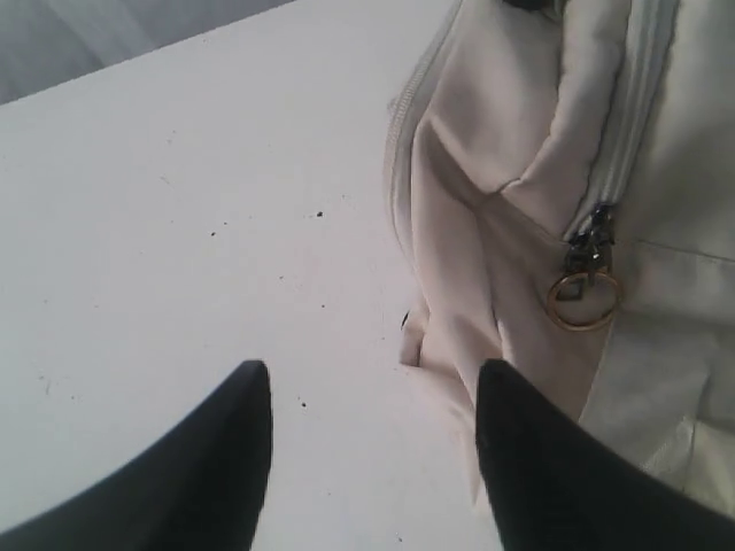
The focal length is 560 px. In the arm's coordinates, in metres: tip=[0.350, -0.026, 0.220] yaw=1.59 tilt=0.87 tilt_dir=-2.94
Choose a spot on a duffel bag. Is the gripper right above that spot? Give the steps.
Duffel bag: pixel (644, 229)
Where the gripper would land: (449, 496)
Offset right in the image: about 0.092 m
Offset up in the image: about 0.086 m
Image right, in the arm's axes = (cos(yaw), sin(yaw)) = (cos(1.59), sin(1.59)) = (-0.019, 1.000)
Image up, in the arm's axes = (-sin(yaw), cos(yaw)) = (-1.000, -0.019)
Move = offset right * image right + offset up * image up = 0.092 * (-0.019, 1.000) + 0.086 * (-1.000, -0.019) = (-0.088, 0.090) m
Target = tip + move = (0.350, -0.026) + (-0.088, 0.090) = (0.262, 0.064) m
Distance to move = sqrt((-0.088)^2 + 0.090^2) = 0.126 m
Lined up (within 0.02 m)? 0.126 >= 0.02, so no
